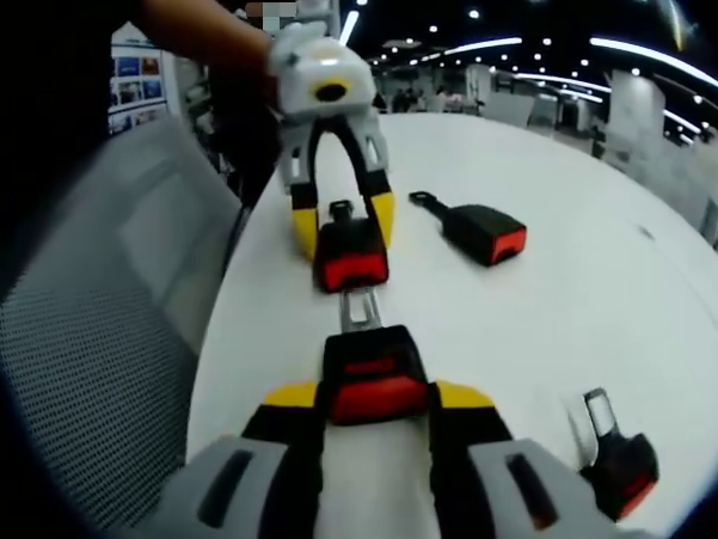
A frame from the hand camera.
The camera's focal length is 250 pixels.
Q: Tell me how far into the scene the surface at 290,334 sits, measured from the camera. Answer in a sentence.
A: The camera sees the surface at 290,334 at a depth of 16.0 centimetres.
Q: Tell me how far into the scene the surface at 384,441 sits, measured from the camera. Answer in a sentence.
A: Looking through the camera, the surface at 384,441 is about 10.1 centimetres away.
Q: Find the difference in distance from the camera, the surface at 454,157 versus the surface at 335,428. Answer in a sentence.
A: From the camera, the surface at 454,157 is more distant than the surface at 335,428 by 35.7 centimetres.
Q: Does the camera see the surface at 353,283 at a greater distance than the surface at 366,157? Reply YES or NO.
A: NO.
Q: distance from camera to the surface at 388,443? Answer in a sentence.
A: The depth of the surface at 388,443 is 10.0 centimetres.
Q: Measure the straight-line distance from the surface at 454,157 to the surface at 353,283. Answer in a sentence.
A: The surface at 454,157 and the surface at 353,283 sit about 42.8 centimetres from each other.
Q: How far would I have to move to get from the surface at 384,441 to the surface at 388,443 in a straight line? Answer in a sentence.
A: Taking depth into account, the surface at 384,441 and the surface at 388,443 are 0.3 centimetres apart.
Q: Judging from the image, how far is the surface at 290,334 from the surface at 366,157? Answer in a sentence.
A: The distance from the surface at 290,334 to the surface at 366,157 is 15.9 centimetres.
